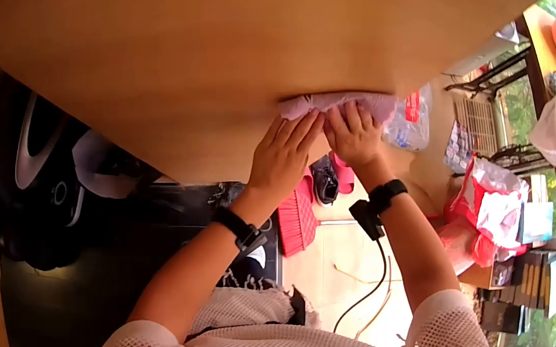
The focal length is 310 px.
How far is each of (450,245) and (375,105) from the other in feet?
3.846

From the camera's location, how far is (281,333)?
0.285 meters

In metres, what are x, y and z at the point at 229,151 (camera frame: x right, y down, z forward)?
(-0.158, -0.071, 1.020)

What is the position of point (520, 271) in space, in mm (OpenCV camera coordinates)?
(1267, 498, 1200)

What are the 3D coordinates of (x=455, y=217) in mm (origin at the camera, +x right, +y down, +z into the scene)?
(851, 205, 1318)

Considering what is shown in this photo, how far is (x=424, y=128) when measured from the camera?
1332 millimetres

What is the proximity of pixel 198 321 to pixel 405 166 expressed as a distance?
53.90 inches

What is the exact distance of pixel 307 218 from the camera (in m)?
1.348

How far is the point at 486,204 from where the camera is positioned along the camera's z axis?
3.507ft

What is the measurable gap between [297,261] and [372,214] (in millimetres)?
952

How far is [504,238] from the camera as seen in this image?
1144mm

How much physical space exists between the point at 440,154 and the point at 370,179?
1330 mm

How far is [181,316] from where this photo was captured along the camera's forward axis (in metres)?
0.311

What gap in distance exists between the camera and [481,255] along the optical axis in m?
1.135

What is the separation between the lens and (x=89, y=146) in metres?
1.064

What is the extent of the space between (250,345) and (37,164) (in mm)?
952

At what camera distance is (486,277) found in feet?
3.999
